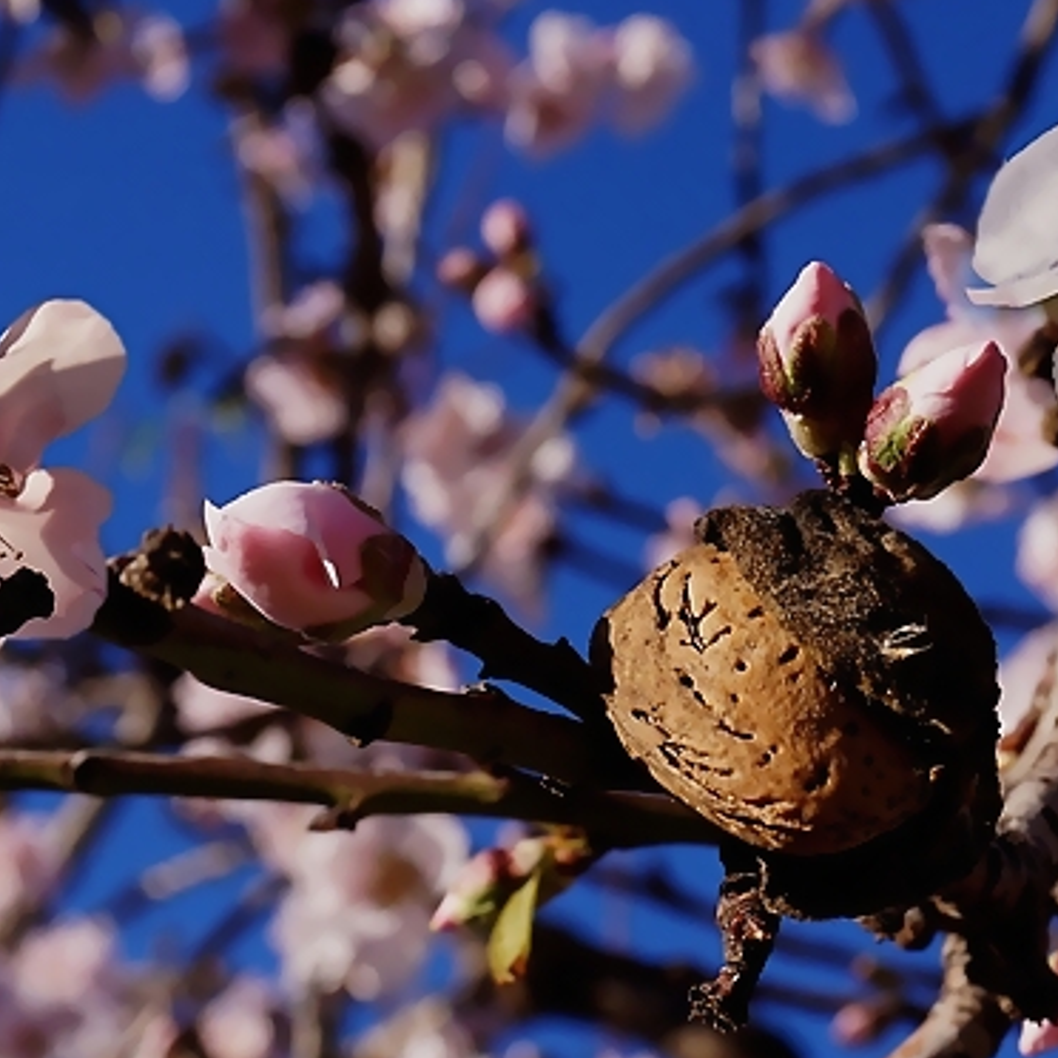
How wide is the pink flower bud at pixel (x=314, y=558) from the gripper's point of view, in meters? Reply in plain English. About 0.010m, judging by the image.
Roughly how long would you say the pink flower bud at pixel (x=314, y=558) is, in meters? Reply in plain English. I'd say 0.015m.
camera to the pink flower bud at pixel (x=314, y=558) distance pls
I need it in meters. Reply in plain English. Close to 0.179m.
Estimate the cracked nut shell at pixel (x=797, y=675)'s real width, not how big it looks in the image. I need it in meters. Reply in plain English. About 0.026m.
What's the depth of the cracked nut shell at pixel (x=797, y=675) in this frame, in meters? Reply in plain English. It's 0.169m away.
